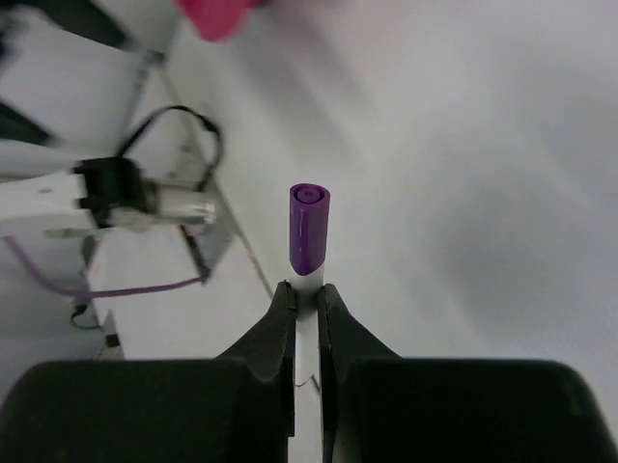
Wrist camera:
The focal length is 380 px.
The scene depth at point [504, 343] is 0.285 meters.
Point [549, 292] is at a depth of 0.263 meters.
The Euclidean distance from point [33, 362] to point [533, 95] measures 1.890 meters.
From the viewpoint of this photo, point [310, 206] is 0.110 meters away.
The distance from the camera to point [287, 340] comes out to 0.094 meters.
The Euclidean distance from point [549, 292] to point [219, 332] measures 0.432 meters.
The range from the camera to point [33, 362] is 1.508 meters.
